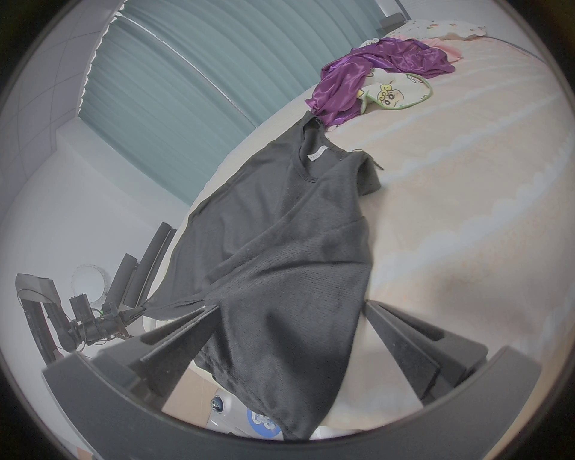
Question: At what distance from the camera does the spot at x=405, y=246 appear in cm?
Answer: 8.0

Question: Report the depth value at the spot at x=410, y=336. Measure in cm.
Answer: 4.4

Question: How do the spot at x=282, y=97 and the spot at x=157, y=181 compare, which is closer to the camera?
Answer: spot at x=282, y=97

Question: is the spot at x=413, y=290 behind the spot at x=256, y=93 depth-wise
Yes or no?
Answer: No.

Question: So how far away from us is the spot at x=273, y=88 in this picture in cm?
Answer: 109.6

